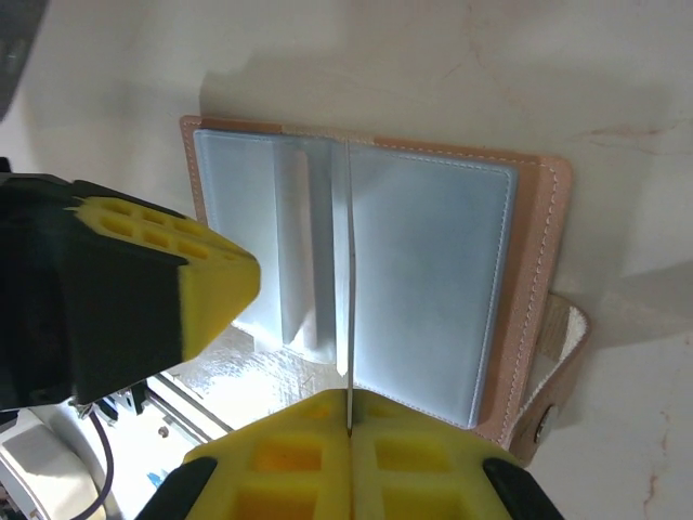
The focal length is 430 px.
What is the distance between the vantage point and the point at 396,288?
146 millimetres

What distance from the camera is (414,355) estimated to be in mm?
151

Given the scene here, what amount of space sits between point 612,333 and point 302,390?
14.8 cm

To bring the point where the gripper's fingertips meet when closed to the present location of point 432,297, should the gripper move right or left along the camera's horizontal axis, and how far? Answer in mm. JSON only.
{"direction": "right", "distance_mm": 27}

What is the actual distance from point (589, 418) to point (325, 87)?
0.137 m

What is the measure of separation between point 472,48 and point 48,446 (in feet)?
2.415

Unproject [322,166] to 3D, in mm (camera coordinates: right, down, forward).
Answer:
(-8, -32, 147)

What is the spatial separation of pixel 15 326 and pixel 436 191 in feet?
0.422

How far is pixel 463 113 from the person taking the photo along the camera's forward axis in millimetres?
121

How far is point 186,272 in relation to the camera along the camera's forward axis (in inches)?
5.07

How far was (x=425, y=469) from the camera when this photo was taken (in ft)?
0.236

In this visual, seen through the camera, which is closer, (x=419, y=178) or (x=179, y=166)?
(x=419, y=178)

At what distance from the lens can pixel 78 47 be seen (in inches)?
8.90

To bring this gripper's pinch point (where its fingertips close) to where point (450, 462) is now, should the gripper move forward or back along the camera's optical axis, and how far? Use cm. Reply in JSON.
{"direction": "back", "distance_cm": 3.0}

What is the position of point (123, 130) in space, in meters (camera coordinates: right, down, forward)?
(-0.120, -0.070, 0.230)

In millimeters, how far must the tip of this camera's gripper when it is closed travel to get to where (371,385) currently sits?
77

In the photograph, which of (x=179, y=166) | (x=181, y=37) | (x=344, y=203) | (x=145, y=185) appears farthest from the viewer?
(x=145, y=185)

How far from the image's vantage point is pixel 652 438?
0.123 meters

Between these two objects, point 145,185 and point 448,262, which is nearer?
point 448,262

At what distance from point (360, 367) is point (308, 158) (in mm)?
83

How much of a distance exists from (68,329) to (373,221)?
0.319ft

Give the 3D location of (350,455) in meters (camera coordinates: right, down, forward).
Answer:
(0.001, 0.030, 0.064)

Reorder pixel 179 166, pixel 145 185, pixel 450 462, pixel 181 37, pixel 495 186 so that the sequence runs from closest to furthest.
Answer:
pixel 450 462 → pixel 495 186 → pixel 181 37 → pixel 179 166 → pixel 145 185

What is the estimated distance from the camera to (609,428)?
129 millimetres

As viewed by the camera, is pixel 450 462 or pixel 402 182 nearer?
pixel 450 462

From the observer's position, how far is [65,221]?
0.391 feet

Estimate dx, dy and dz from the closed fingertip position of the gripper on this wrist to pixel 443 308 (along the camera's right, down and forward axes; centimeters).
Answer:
(3.1, -1.8, 4.3)
